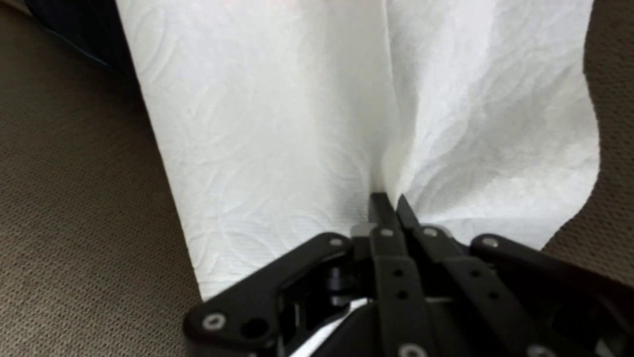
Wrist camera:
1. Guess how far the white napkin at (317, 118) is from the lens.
7.1 inches.
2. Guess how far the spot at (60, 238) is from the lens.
10.5 inches.
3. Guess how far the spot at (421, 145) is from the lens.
6.5 inches.
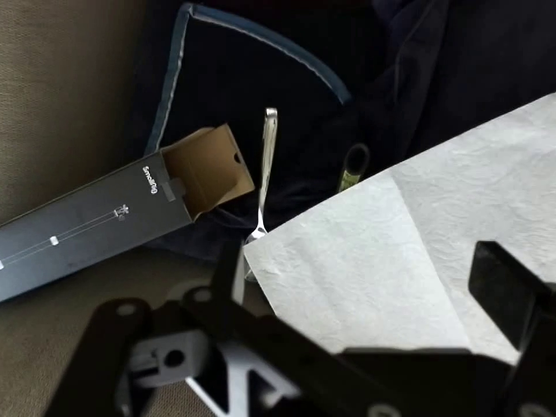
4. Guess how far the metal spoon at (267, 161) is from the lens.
19.9 inches.
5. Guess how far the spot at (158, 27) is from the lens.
22.6 inches.
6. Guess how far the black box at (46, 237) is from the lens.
20.2 inches.
